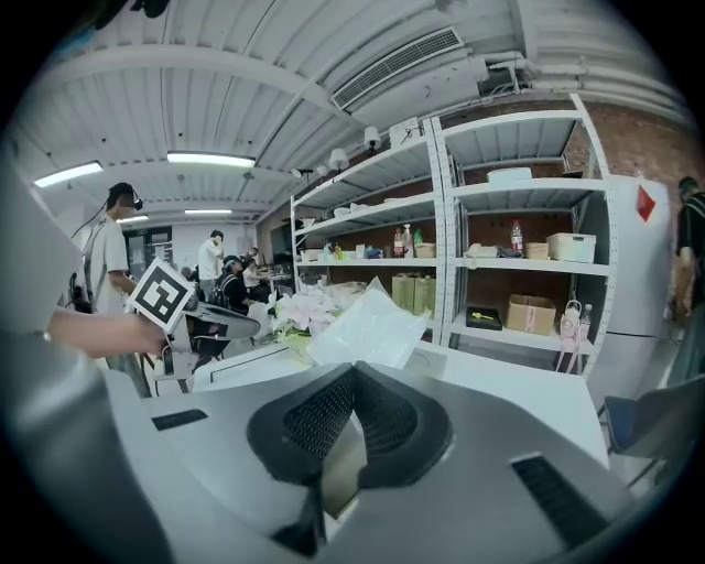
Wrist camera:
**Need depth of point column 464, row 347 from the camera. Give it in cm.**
About 138.0 centimeters.

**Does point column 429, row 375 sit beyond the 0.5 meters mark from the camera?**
No

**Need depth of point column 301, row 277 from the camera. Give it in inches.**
Close to 81.2 inches.

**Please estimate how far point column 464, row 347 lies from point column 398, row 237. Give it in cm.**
Around 122.6 centimeters.

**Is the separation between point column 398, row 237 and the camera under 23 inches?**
No

